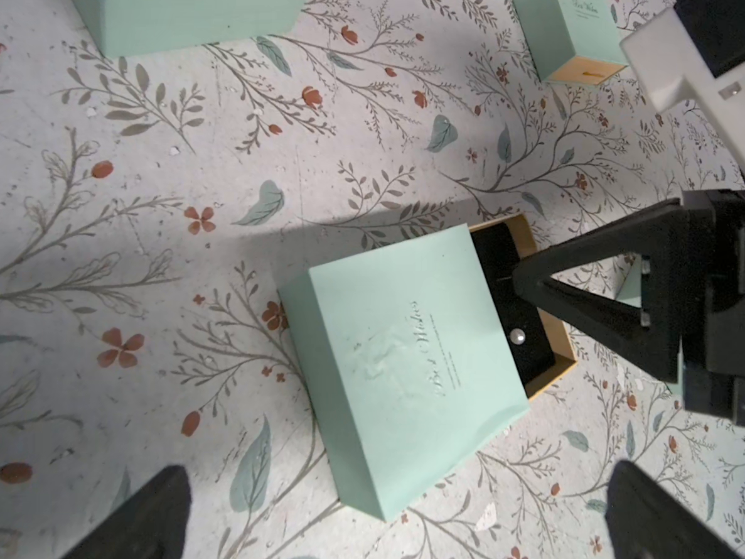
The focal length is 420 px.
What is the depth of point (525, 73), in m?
0.351
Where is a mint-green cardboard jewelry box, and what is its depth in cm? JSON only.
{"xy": [402, 346], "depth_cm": 17.4}
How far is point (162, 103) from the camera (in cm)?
18.4
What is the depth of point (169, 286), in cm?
16.7
